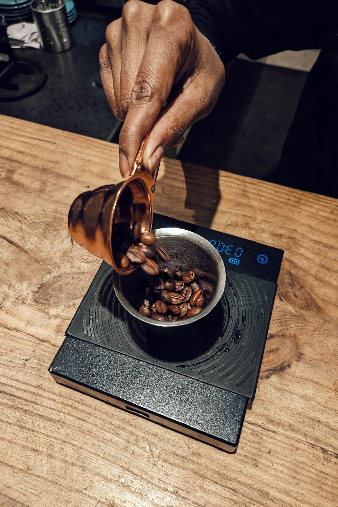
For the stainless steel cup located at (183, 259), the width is 6.9 centimetres.
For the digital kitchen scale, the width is 15.0 centimetres.
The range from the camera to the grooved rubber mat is 35.7 centimetres.
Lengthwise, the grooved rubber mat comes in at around 13.1 centimetres.
